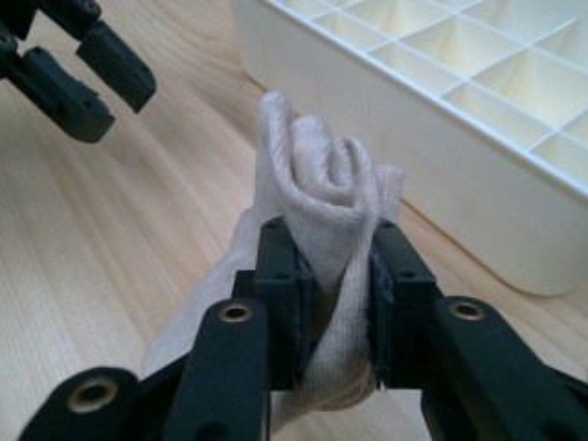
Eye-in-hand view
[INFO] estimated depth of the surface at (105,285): 8 inches
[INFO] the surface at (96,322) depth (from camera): 8 inches
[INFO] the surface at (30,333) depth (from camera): 7 inches
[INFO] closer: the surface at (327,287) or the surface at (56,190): the surface at (327,287)
